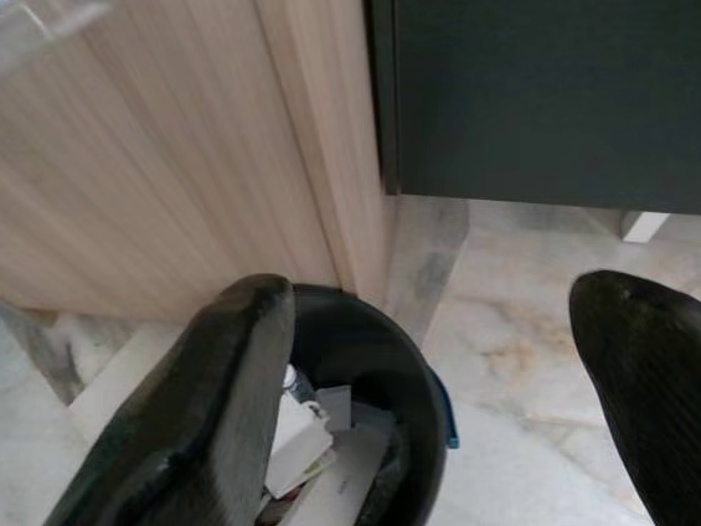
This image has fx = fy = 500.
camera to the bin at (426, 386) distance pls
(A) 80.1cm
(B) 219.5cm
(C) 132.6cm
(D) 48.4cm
D
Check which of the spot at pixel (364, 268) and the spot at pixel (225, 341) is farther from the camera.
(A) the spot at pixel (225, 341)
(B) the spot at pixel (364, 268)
B
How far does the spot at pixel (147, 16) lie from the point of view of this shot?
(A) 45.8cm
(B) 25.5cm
B
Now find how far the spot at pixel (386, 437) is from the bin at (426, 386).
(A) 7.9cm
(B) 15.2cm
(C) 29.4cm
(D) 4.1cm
B
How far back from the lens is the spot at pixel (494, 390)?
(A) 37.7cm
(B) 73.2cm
B
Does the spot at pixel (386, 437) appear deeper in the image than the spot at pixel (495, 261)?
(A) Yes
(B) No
B
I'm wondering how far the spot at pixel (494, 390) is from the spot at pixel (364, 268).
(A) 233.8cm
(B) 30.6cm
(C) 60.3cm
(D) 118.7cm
B
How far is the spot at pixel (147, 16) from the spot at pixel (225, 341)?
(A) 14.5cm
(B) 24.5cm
B
